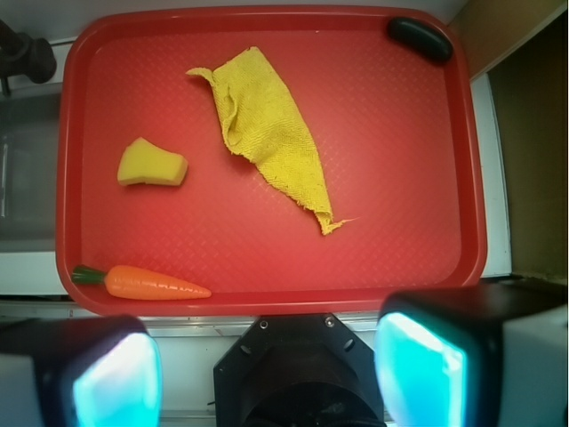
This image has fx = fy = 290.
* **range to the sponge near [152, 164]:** 278 millimetres
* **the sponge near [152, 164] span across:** 39 millimetres
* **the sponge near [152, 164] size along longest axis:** 66 millimetres
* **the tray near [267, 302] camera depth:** 267 millimetres
